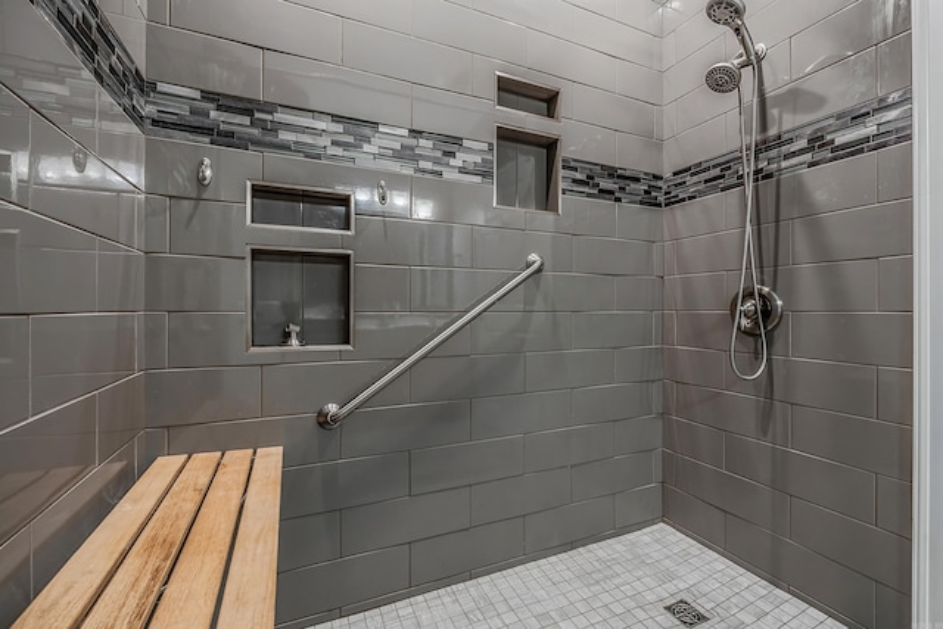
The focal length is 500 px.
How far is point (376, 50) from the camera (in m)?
1.40
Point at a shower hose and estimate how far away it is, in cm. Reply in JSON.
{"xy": [749, 230], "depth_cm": 149.7}
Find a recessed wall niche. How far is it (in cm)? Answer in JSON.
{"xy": [299, 206], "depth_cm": 134.6}
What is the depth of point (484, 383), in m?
1.55
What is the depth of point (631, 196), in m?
1.79
